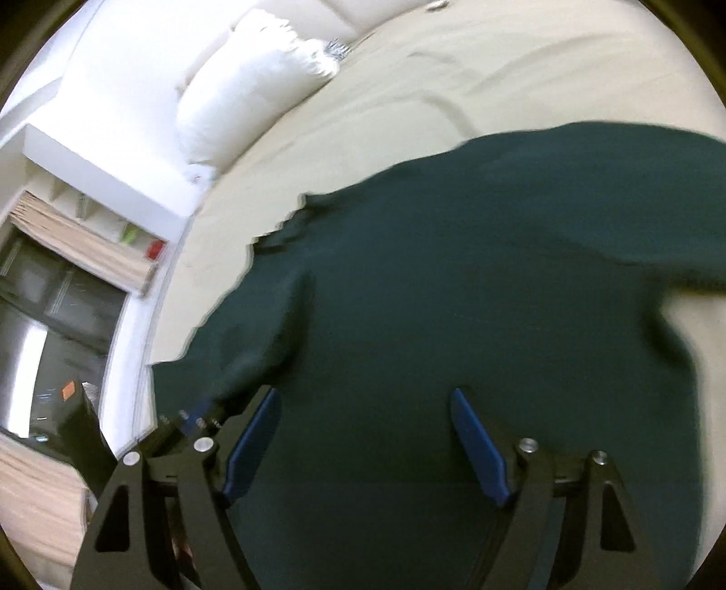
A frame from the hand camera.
### What's the depth of the surface at <136, 355> in this frame? (in cm) Tell me briefly.
134 centimetres, roughly.

### What's the depth of the surface at <267, 256> in this frame? (in cm) Tell me briefly.
29 centimetres, roughly.

### What's the depth of the surface at <273, 139> in this frame? (in cm) Tell me briefly.
63 centimetres, roughly.

### What's the depth of the surface at <248, 233> in this frame? (in cm) Tell me briefly.
40 centimetres, roughly.

### What's the depth of the surface at <161, 314> in this frame? (in cm) Tell me briefly.
67 centimetres, roughly.

### What's the depth of the surface at <233, 407> in this frame? (in cm) Tell me briefly.
20 centimetres, roughly.

### In this image, is the surface at <501, 415> over 20 centimetres away from the camera? Return a boolean.
False

### How far is the surface at <161, 314> away from the surface at <233, 407>? (in cm) Tell me briefly.
Close to 68 centimetres.

